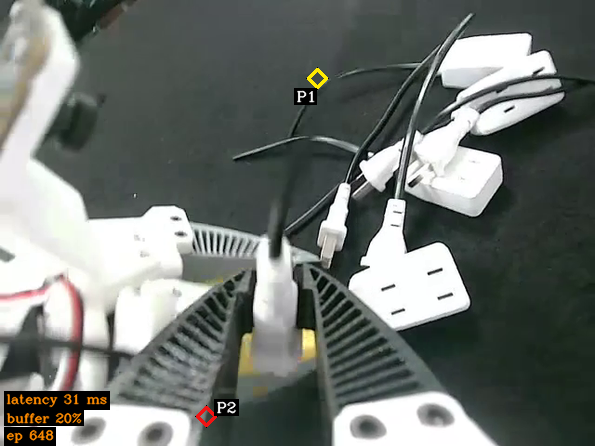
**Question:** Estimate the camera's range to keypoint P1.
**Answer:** 0.306 m

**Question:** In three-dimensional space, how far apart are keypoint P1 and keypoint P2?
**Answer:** 0.267 m

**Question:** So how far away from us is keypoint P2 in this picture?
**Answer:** 0.079 m

